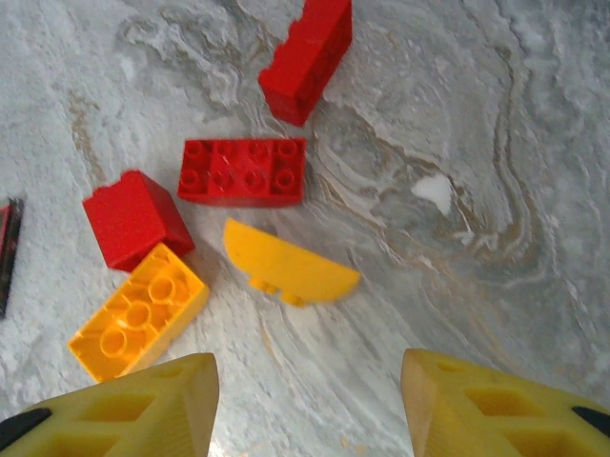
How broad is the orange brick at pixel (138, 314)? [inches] 1.4 inches
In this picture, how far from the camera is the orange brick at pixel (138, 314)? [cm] 17.3 centimeters
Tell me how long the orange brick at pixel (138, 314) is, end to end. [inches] 2.5 inches
